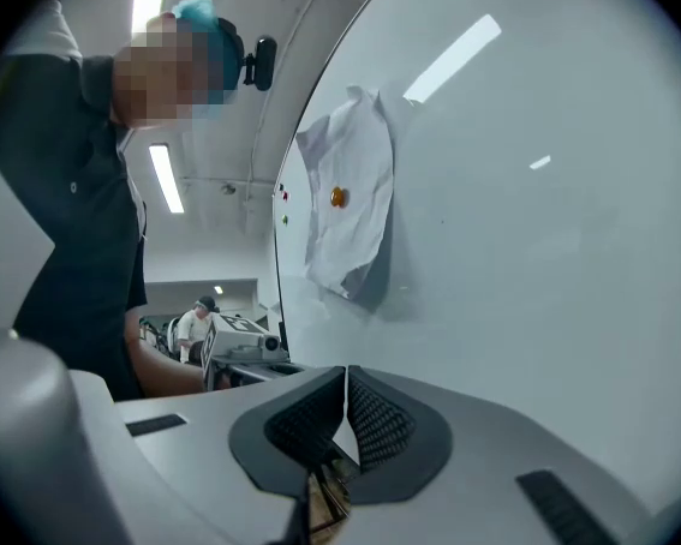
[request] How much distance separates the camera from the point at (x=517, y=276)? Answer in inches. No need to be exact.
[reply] roughly 4in
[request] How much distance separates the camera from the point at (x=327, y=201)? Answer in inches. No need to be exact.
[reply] roughly 13in
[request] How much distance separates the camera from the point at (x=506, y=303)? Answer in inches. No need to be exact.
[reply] roughly 4in
